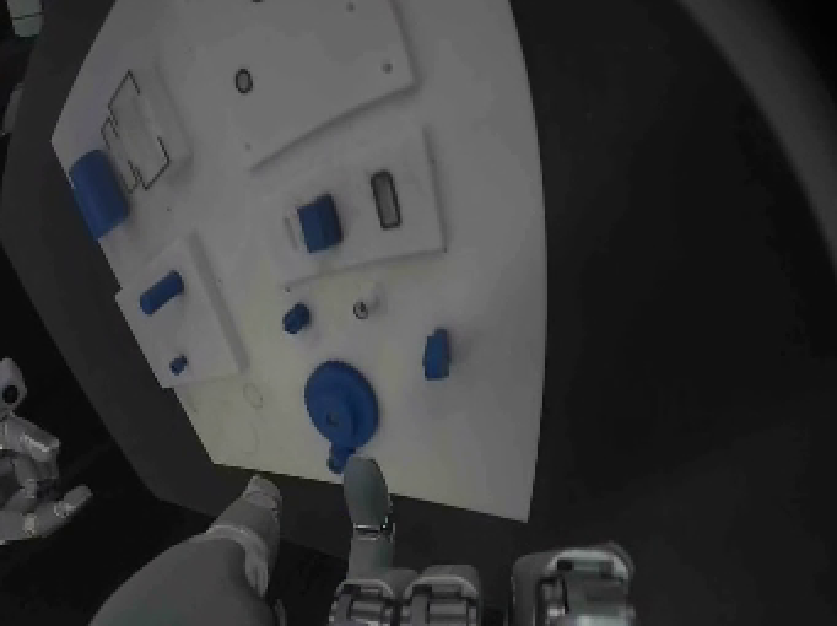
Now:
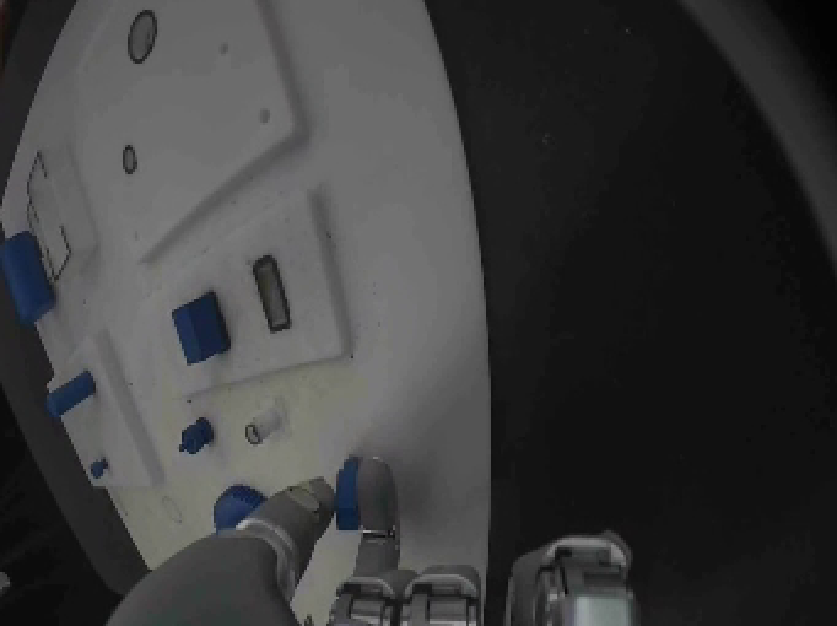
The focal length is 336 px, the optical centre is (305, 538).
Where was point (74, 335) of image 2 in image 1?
[152, 243]
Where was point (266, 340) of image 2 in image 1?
[377, 235]
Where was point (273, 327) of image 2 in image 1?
[385, 225]
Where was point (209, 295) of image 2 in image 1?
[326, 198]
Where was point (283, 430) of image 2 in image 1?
[380, 309]
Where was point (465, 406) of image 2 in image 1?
[529, 291]
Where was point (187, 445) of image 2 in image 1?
[289, 326]
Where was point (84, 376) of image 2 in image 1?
[171, 277]
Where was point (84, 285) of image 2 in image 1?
[171, 194]
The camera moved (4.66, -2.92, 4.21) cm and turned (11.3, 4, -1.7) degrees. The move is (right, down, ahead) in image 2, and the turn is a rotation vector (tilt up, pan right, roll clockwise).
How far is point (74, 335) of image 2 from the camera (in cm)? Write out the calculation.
In image 1: (152, 243)
Lens distortion: too large to triangulate
Estimated depth ≈ 22.5 cm
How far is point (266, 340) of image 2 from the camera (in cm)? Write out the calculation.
In image 1: (377, 235)
Lens distortion: too large to triangulate
Estimated depth ≈ 13.1 cm
